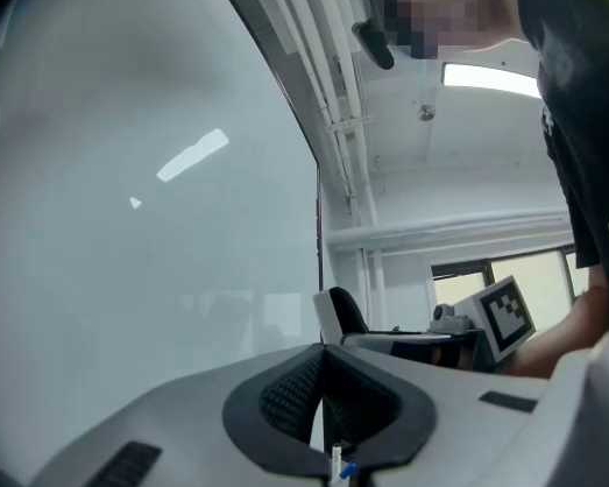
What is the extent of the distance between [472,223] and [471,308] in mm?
1951

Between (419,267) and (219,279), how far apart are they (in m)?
2.25

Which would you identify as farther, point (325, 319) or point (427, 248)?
point (427, 248)

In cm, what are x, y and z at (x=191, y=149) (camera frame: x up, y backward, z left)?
(8.5, -13.9, 10.3)

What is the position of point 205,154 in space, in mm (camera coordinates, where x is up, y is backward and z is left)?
(87, -154, 97)

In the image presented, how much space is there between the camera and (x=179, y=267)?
12.0cm

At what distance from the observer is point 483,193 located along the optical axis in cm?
166.7

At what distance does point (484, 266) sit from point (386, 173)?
6.368 feet

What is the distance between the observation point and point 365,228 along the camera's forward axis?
1692 millimetres

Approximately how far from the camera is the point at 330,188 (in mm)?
2393

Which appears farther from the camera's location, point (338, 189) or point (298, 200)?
point (338, 189)

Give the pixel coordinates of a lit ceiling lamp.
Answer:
(494, 77)

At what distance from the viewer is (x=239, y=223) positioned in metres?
0.19

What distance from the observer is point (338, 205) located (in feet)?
7.78

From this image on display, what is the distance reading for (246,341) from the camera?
166 mm

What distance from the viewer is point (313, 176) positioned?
50.2 centimetres

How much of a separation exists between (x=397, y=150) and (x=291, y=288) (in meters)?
2.72

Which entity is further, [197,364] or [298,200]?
[298,200]
